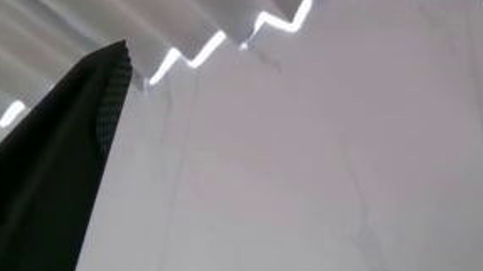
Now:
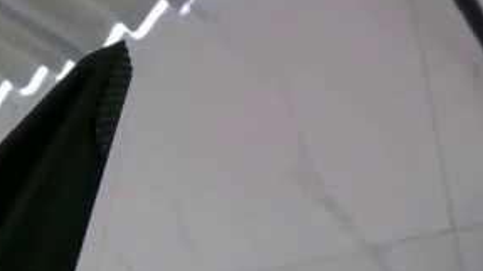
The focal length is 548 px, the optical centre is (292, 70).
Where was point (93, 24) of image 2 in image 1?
[146, 45]
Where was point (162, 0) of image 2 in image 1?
[220, 33]
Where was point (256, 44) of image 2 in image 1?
[318, 99]
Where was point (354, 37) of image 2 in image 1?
[418, 112]
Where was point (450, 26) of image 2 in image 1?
out of view
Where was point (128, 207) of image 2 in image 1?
[185, 243]
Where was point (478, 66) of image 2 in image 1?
out of view
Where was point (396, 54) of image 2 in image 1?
[460, 139]
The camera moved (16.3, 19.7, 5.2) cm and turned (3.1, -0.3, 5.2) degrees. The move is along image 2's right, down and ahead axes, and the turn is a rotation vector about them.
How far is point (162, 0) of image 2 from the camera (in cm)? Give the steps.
Same point in image 1: (220, 33)
Lens distortion: small
Corrected for the turn = (220, 33) rotated by (-3.1, 0.3, -5.2) degrees = (221, 69)
Shift in y = 69 - 0 = 69 px
Pixels from centre = 69 - 70 = -1 px
Depth = (focal length × move down - pixels from centre × move ahead) / shift = (548 × 19.7 - (-1) × 5.2) / 69 = (10795.6 - (-5.2)) / 69 = 10800.8 / 69 = 156.5 cm
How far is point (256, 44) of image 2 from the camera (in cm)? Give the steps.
Same point in image 1: (318, 99)
Lens distortion: small
Corrected for the turn = (318, 99) rotated by (-3.1, 0.3, -5.2) degrees = (325, 126)
Shift in y = 126 - 44 = 82 px
Pixels from centre = 126 - 70 = 56 px
Depth = (focal length × move down - pixels from centre × move ahead) / shift = (548 × 19.7 - 56 × 5.2) / 82 = (10795.6 - 291.2) / 82 = 10504.4 / 82 = 128.1 cm
